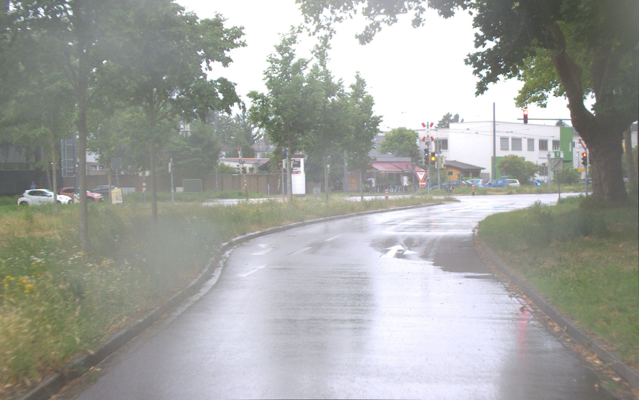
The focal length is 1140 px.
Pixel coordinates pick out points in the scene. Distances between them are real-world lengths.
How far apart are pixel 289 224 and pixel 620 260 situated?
19065 mm

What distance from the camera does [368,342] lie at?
1089cm

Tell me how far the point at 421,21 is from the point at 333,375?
25334 millimetres

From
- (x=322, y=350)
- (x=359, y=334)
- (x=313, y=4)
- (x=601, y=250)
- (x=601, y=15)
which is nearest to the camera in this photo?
(x=322, y=350)

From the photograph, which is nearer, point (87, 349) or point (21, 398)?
point (21, 398)

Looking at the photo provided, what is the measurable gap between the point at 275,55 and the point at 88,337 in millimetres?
34718

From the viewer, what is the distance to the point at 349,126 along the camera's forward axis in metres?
50.0

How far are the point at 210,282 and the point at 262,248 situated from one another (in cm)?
916

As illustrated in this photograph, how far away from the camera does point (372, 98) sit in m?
56.8

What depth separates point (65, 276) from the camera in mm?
10388

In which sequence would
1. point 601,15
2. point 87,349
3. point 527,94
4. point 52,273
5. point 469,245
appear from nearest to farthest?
1. point 87,349
2. point 52,273
3. point 601,15
4. point 469,245
5. point 527,94

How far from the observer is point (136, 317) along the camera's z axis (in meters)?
11.3

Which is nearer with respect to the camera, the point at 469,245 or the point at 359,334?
the point at 359,334

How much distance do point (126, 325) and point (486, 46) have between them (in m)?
16.2

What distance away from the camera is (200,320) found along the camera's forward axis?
1236 cm

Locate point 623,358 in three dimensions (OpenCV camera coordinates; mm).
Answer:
(2515, 1319, 9360)

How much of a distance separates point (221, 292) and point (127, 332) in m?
5.39

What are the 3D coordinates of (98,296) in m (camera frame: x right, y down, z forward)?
(-2.05, 0.93, 10.68)

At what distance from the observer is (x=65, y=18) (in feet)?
54.4

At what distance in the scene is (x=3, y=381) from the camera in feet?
24.3

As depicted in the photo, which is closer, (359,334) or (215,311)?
(359,334)

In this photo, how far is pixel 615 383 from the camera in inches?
348

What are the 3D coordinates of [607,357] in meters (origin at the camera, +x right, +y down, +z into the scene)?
(2.49, 1.37, 9.81)
